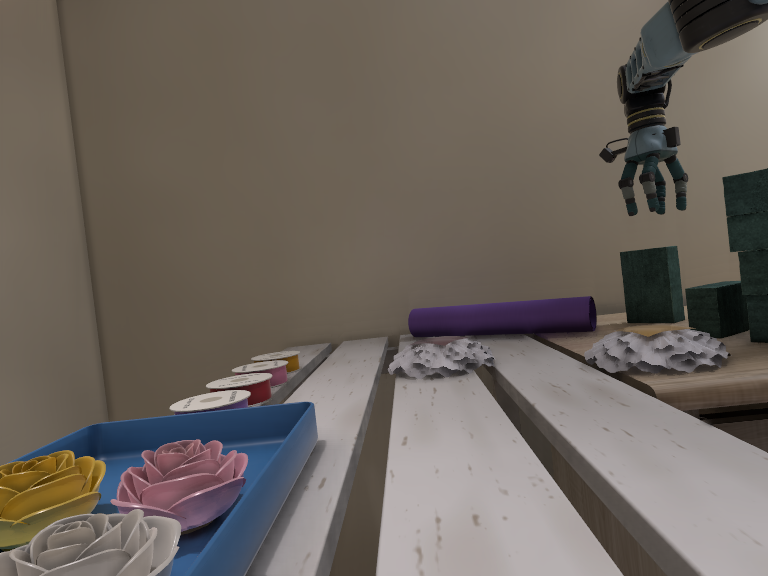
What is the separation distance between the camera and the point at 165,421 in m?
0.42

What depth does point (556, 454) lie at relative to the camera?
3.299ft

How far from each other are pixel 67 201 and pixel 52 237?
0.357 ft

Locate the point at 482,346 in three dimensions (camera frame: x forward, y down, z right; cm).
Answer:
(68.2, 8.1, 13.7)

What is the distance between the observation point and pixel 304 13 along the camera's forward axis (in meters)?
1.15

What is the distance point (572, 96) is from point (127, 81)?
1.04m

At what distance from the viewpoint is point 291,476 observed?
0.32 metres

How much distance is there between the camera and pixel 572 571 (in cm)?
20.6

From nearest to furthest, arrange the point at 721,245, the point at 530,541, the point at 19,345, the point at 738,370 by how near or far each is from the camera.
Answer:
the point at 530,541 → the point at 738,370 → the point at 19,345 → the point at 721,245

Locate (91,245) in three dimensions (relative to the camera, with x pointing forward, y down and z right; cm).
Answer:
(118.1, -10.2, -70.3)

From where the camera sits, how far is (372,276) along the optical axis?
1153mm

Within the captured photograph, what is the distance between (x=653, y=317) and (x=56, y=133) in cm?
131.1

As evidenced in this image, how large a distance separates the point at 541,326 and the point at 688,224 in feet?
1.72

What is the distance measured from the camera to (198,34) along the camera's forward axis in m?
1.16

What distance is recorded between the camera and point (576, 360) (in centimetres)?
62.9

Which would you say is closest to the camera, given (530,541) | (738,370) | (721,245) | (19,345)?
(530,541)

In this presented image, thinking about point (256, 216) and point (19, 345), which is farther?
point (256, 216)

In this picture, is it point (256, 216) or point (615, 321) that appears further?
point (256, 216)

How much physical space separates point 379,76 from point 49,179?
770mm

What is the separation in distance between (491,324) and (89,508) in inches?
29.32

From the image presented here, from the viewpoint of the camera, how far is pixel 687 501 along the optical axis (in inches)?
9.92

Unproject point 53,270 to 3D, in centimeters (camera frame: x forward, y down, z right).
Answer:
(106.0, -3.8, -71.3)

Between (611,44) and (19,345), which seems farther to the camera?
(611,44)
